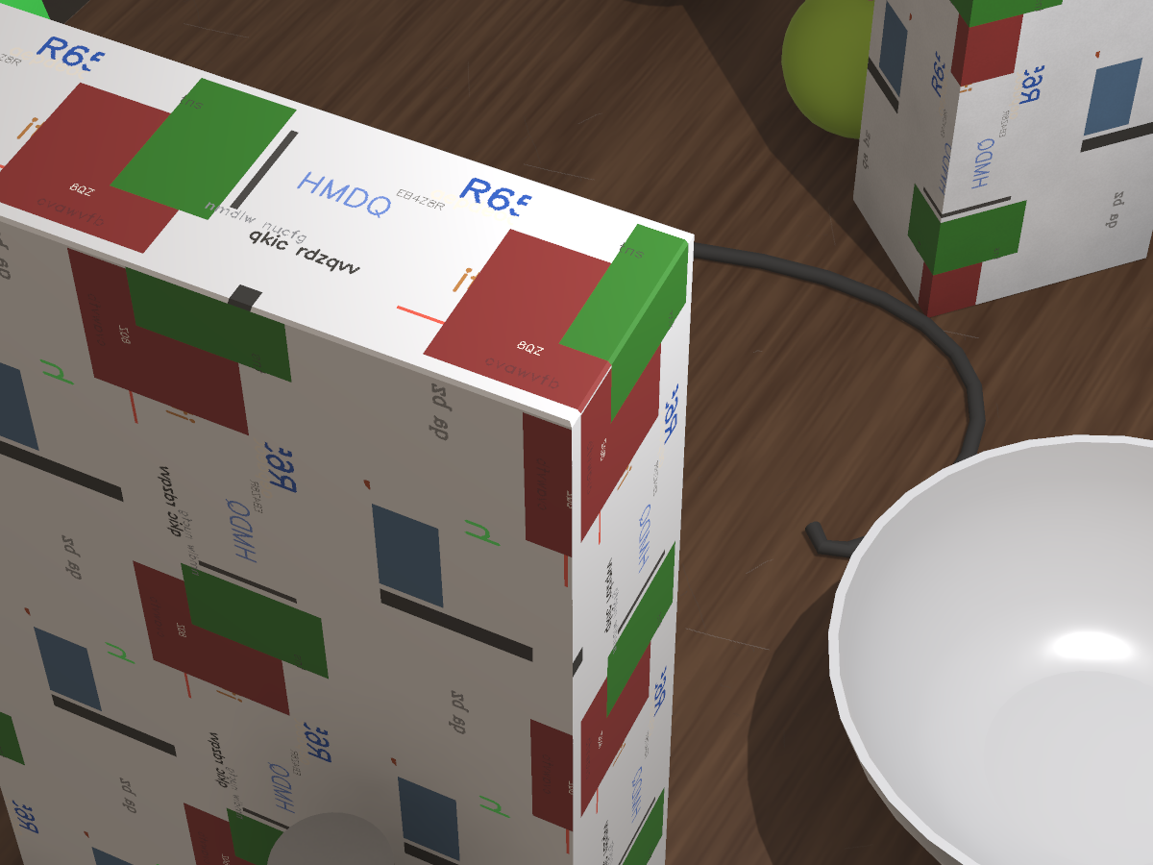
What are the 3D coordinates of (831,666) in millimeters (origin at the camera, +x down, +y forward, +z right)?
(69, 772, 75)

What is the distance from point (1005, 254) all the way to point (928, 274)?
2.9 centimetres

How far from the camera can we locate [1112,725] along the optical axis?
825mm

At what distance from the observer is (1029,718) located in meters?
0.83

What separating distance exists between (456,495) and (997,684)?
339 millimetres

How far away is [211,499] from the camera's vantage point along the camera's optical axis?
0.58m

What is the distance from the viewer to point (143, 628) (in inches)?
25.21

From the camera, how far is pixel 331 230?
0.54 m

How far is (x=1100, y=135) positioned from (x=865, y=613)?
207mm

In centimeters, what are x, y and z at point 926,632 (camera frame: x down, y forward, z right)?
(6.3, 82.7, 11.0)

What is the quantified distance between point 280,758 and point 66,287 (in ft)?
0.52

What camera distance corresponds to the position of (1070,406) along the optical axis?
91.7cm

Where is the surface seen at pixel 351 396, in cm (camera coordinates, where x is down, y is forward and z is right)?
(-0.7, 53.3, -4.6)

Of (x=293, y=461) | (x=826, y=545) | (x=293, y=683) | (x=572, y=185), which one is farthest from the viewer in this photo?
(x=572, y=185)

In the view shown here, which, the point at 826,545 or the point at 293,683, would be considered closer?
the point at 293,683

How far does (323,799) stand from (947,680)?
24.6 cm

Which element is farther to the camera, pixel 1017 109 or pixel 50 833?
pixel 1017 109

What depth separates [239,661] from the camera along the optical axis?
2.070 ft

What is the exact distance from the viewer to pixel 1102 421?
912mm

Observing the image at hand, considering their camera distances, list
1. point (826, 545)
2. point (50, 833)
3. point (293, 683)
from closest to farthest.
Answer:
1. point (293, 683)
2. point (50, 833)
3. point (826, 545)

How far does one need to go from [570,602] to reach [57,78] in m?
0.16

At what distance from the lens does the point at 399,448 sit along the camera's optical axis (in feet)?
1.76
